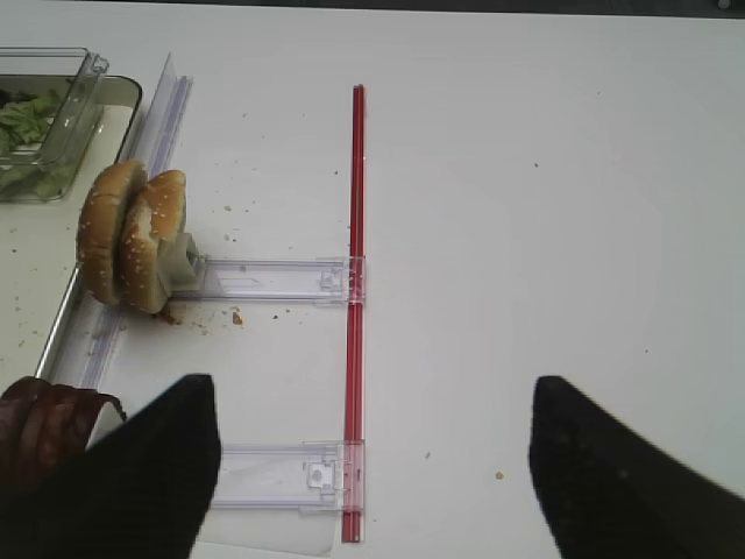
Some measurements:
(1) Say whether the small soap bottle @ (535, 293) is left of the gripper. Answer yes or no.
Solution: This image doesn't seem to have a small soap bottle in it.
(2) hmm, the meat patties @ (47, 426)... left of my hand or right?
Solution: left
